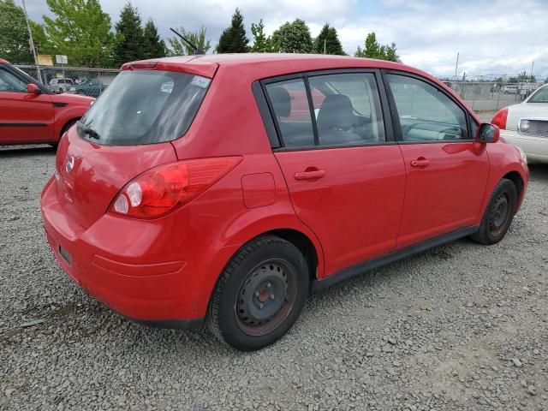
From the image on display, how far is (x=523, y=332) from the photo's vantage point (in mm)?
2734

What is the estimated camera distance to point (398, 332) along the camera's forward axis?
2707 mm

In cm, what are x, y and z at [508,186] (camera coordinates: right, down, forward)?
(220, -18, 402)

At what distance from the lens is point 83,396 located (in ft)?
6.90

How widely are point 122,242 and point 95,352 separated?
2.72 feet

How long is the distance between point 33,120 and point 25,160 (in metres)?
0.73

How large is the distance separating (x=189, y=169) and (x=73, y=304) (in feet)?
5.03

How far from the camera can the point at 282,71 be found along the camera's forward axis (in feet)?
8.09

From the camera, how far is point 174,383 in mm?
2229

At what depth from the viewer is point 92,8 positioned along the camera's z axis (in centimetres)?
3941

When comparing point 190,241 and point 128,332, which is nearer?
point 190,241

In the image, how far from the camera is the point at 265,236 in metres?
2.33

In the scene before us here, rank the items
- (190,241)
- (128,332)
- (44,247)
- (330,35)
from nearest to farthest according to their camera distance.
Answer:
(190,241) < (128,332) < (44,247) < (330,35)

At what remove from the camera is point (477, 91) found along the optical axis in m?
22.2

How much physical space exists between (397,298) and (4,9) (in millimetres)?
65988

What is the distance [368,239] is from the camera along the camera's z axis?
2887 mm

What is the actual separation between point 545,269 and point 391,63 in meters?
2.23

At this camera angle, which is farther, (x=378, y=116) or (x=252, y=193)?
(x=378, y=116)

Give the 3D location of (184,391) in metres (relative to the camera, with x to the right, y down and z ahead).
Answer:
(-0.46, 0.95, 2.17)

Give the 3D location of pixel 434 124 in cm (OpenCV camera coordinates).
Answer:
(128, -64, 340)

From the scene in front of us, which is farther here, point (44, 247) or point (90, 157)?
point (44, 247)

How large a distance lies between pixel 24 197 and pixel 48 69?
1210cm

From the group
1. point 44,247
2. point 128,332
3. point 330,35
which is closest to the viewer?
point 128,332
